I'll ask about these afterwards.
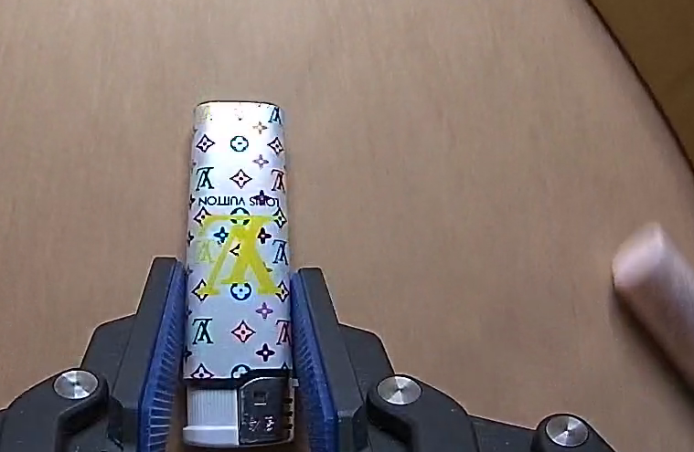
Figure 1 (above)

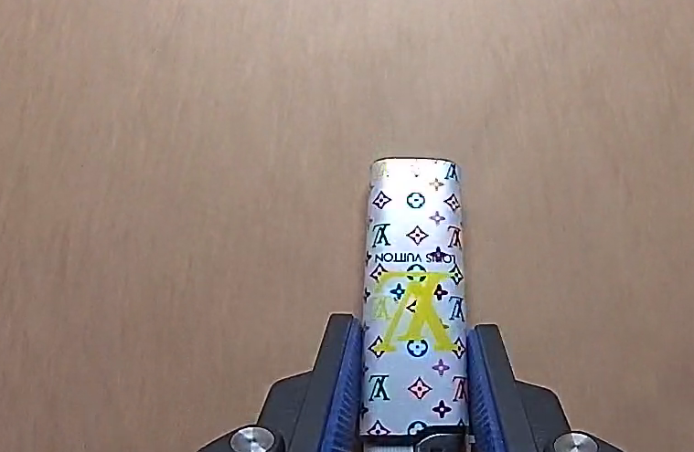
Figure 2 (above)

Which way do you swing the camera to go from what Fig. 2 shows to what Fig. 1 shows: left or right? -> right
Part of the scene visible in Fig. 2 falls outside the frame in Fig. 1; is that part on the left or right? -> left
